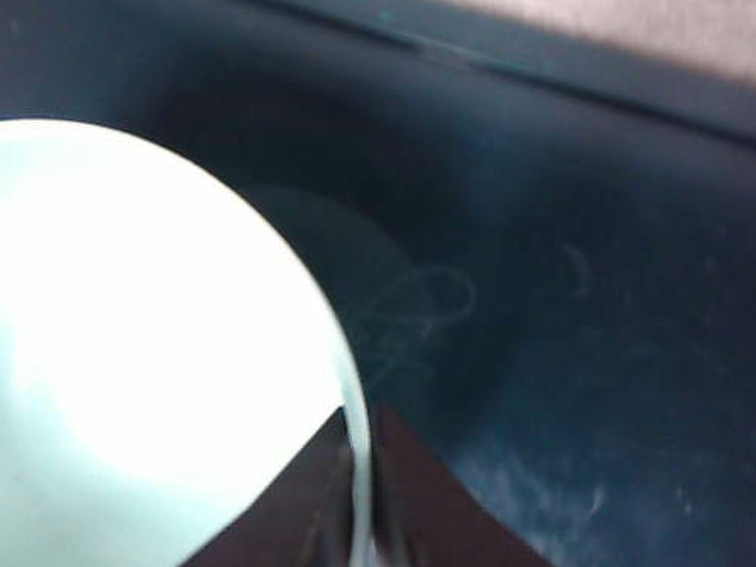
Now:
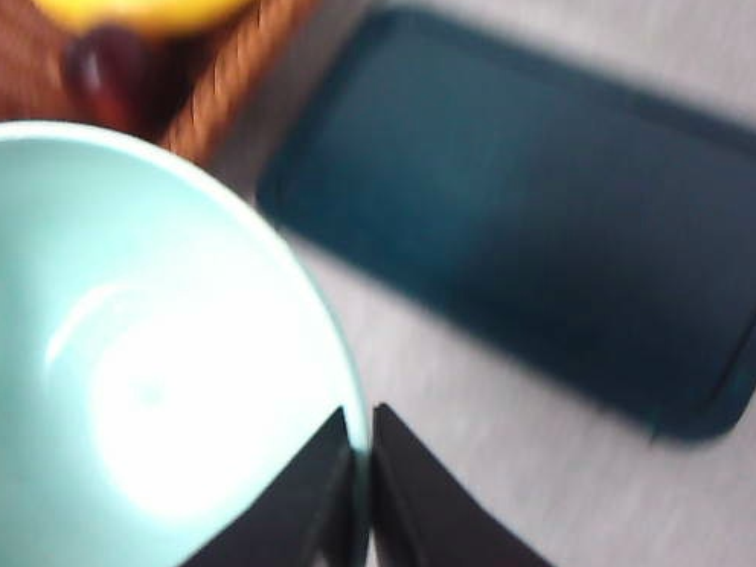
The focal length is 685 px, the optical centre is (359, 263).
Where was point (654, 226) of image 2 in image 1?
[543, 370]
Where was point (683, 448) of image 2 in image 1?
out of view
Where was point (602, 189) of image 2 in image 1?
[424, 296]
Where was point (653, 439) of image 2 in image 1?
out of view
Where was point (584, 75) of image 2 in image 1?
[347, 23]
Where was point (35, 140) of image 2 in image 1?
moved
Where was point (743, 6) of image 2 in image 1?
out of view
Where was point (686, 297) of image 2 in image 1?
[628, 529]
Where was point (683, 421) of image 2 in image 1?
out of view
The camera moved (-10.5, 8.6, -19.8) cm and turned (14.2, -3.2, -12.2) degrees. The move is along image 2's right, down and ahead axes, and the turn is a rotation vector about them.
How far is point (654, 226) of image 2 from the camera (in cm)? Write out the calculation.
In image 1: (543, 370)
Lens distortion: small
Corrected for the turn = (543, 370) rotated by (-14.2, 3.2, 12.2) degrees = (553, 603)
Parallax in y = 603 - 226 = 377 px
Pixels from centre = 603 - 263 = 340 px
Depth = (focal length · move down - pixels from centre · move ahead) / parallax = (685 · 8.6 - 340 · (-19.8)) / 377 = (5891 - (-6732)) / 377 = 12623 / 377 = 33.5 cm
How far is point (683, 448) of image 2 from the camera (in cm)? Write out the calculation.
In image 1: out of view, so can't triangulate
Depth by eye ≈ 30.8 cm
